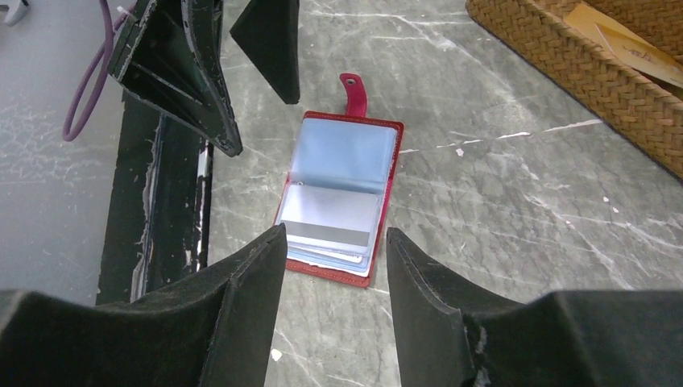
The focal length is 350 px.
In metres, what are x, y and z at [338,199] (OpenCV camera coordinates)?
(-0.008, 0.007, 0.322)

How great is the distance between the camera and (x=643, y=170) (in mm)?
283

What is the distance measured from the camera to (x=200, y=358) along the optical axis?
64 millimetres

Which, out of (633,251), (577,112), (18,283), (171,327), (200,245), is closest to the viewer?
(171,327)

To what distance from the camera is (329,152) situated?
1.112 ft

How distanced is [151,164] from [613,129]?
459 millimetres

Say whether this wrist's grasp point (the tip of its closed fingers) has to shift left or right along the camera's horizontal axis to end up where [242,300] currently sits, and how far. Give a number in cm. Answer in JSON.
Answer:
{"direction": "left", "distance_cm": 2.1}

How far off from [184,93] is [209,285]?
16.2 cm

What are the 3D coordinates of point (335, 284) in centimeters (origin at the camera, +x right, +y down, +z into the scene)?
(-1.1, 8.2, 31.1)

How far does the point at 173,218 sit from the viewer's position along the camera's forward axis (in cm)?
36.9

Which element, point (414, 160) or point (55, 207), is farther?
point (55, 207)

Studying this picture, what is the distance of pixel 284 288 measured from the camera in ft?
1.050

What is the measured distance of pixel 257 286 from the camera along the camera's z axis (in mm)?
102

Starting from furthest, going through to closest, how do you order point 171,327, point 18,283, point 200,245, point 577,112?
1. point 18,283
2. point 200,245
3. point 577,112
4. point 171,327

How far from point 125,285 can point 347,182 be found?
25.0 cm

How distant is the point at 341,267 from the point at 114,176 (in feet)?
0.961

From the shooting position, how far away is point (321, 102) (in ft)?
1.218

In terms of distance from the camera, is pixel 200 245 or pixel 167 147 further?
pixel 167 147

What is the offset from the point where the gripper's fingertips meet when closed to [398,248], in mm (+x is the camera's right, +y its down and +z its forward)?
(22, 0, -35)

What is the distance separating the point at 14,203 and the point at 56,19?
11.33 inches

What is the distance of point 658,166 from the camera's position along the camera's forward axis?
0.922 ft

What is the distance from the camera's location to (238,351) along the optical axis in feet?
0.278

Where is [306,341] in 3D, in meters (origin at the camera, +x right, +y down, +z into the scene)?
(-0.036, 0.129, 0.302)

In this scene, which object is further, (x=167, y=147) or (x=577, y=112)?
(x=167, y=147)

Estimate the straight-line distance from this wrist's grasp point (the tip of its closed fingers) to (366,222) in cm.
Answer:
16.1

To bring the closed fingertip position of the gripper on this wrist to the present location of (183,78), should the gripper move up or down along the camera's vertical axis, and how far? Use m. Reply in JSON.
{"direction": "up", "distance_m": 0.086}

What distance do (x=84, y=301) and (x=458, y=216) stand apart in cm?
38.4
